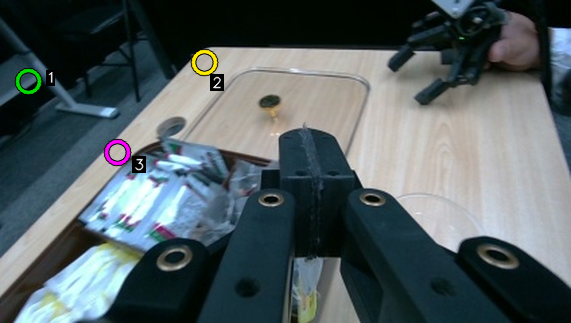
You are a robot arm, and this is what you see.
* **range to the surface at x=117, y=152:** 45 cm.
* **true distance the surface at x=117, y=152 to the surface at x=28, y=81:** 206 cm.
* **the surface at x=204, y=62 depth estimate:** 60 cm.
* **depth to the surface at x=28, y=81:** 188 cm.
